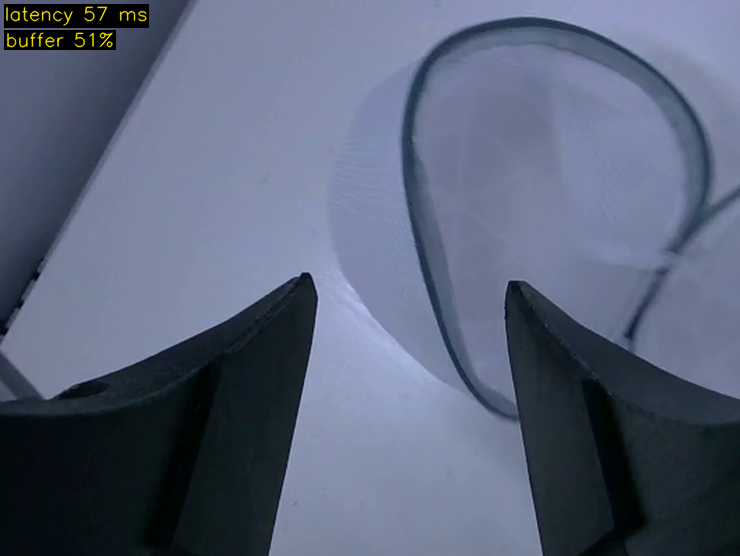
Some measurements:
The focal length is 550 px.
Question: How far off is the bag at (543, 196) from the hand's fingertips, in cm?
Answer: 19.3

